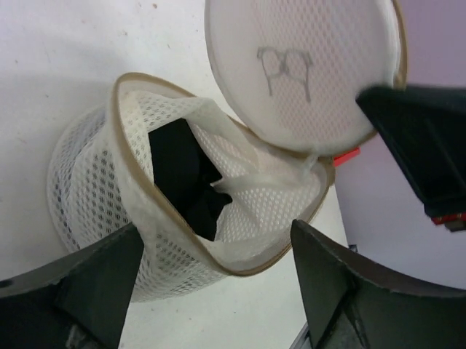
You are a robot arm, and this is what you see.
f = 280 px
* **camera depth of the laundry bag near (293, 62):** 7.6 inches
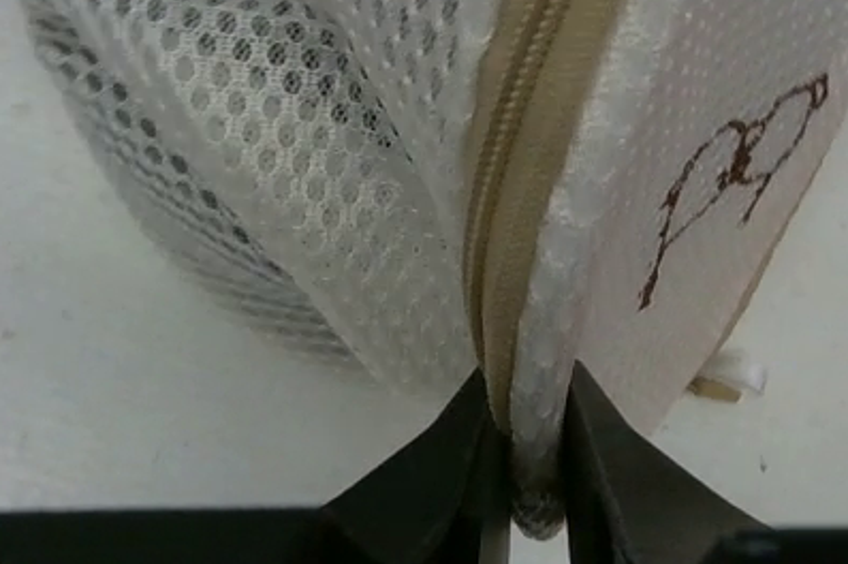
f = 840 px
* **camera depth of the bag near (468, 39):** 4.0 inches
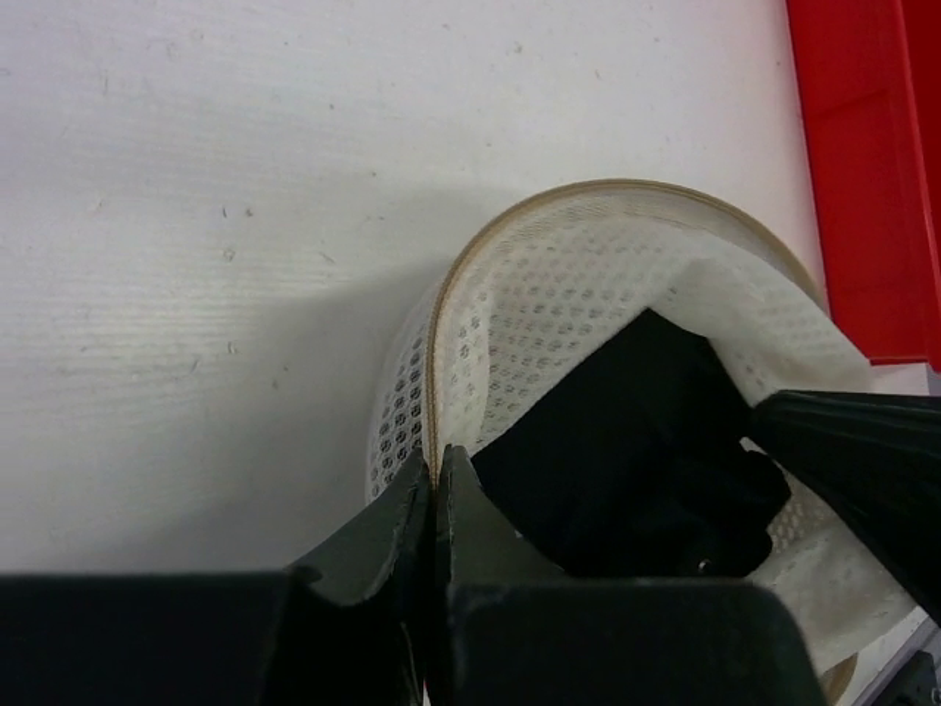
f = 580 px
* **camera depth of the laundry bag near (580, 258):** 6.7 inches
